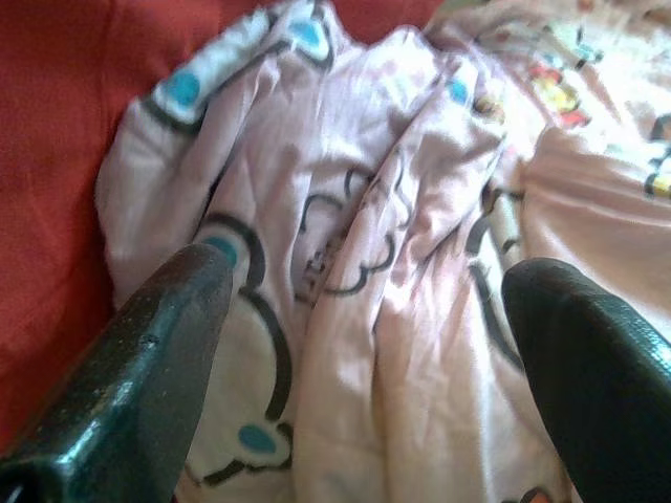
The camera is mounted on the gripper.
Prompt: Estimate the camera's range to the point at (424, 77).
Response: 36.9 cm, roughly.

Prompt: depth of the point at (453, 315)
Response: Somewhere near 27.4 cm.

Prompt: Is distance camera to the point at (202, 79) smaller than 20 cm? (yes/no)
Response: no

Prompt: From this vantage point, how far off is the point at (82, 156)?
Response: 25.0 cm or so.

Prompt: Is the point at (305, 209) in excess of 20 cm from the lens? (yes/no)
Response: yes

